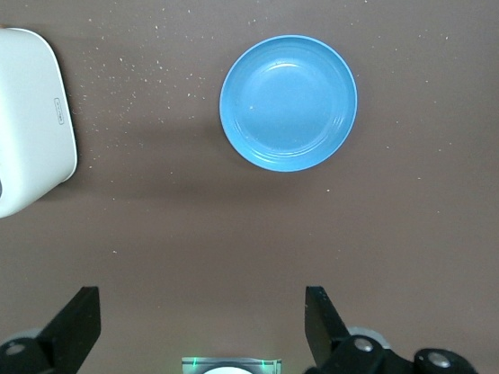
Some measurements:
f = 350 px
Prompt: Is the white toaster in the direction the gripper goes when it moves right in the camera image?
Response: no

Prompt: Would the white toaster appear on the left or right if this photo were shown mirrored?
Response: right

